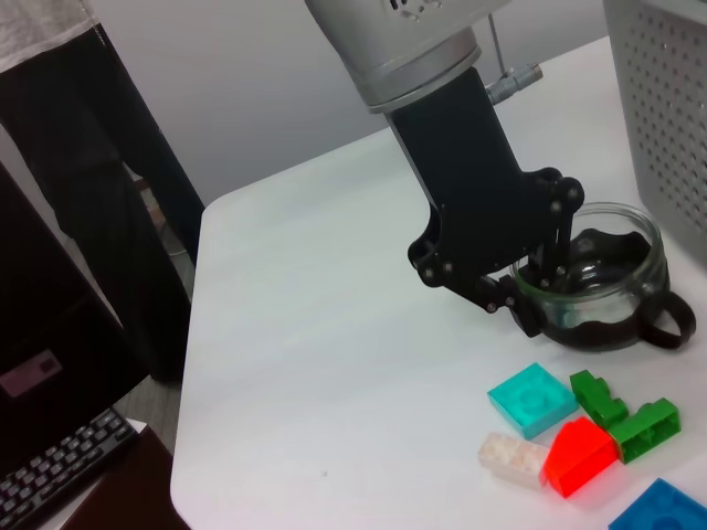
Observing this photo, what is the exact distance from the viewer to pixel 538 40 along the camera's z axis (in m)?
0.72

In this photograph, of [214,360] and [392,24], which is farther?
[214,360]

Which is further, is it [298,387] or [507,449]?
[298,387]

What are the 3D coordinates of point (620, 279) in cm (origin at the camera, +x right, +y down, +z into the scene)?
(14.1, 0.6, 36.6)

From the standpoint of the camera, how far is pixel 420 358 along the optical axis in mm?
403

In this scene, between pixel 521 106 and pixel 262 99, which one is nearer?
pixel 521 106

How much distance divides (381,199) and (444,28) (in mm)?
319

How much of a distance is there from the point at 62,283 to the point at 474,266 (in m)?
0.41

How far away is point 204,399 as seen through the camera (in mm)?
444

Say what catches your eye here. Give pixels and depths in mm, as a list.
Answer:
- teacup [597,277]: 375 mm

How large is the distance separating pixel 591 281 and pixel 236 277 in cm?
29.4

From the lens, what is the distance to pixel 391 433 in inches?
14.34

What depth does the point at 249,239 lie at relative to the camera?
0.61 metres

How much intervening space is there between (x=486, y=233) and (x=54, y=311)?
17.12 inches

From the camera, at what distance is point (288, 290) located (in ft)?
1.69

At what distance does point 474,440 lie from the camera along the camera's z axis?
342 millimetres

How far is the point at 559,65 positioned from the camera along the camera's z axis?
2.189ft

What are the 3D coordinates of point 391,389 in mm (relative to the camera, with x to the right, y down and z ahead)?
(18, 71, 391)
